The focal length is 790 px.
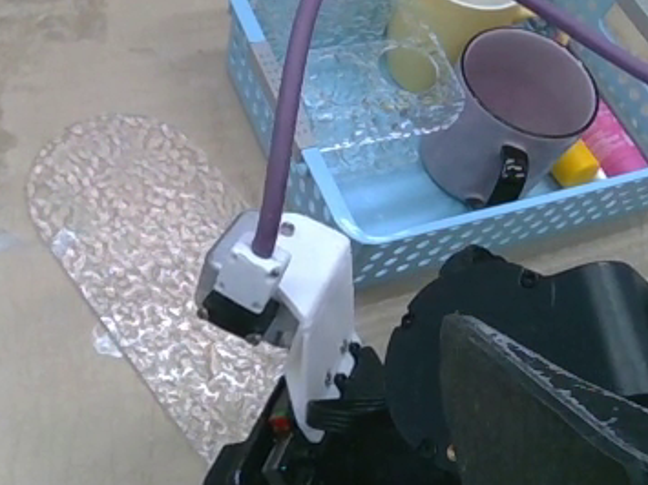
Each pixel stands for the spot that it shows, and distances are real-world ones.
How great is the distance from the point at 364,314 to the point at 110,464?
172mm

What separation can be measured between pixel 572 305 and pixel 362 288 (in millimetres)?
295

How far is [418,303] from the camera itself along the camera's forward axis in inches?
8.95

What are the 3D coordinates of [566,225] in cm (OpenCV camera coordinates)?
(15.7, -1.2, 53.6)

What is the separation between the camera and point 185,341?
1.465 ft

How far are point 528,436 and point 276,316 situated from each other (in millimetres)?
174

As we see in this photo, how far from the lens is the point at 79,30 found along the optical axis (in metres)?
0.539

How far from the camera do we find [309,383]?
28.0 centimetres

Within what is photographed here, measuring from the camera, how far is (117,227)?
0.471 m

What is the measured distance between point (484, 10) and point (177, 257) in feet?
0.798

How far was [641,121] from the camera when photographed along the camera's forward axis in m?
0.584

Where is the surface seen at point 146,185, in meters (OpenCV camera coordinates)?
(-0.113, -0.037, 0.491)

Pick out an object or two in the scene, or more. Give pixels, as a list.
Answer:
- light-blue basket (256,81)
- clear glittery tray (137,234)

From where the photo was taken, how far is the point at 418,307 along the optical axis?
0.743ft

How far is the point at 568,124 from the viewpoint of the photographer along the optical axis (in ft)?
1.572

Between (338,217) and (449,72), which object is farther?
(449,72)

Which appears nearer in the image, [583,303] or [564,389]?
[564,389]

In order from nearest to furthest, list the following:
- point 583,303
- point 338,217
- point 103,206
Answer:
point 583,303, point 338,217, point 103,206
